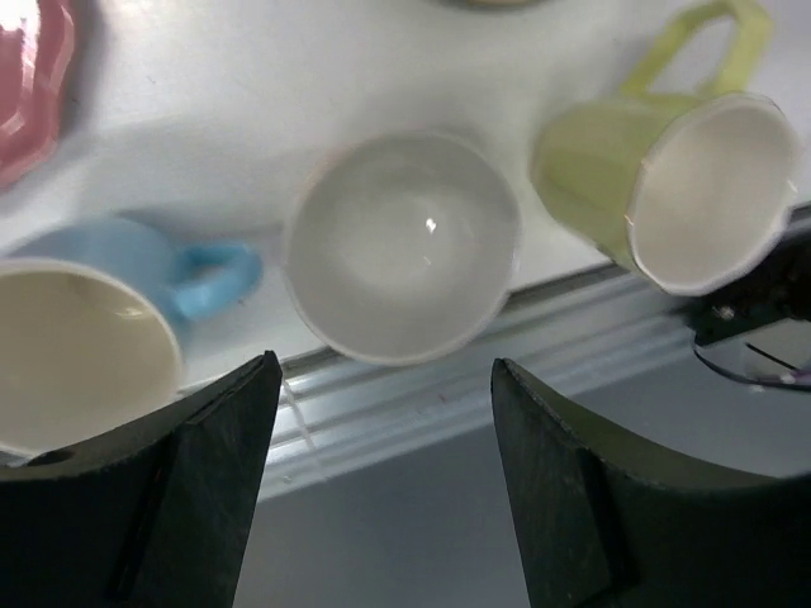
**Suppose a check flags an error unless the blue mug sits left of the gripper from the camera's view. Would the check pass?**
yes

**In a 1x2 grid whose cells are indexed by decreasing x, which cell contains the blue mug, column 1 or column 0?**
column 1

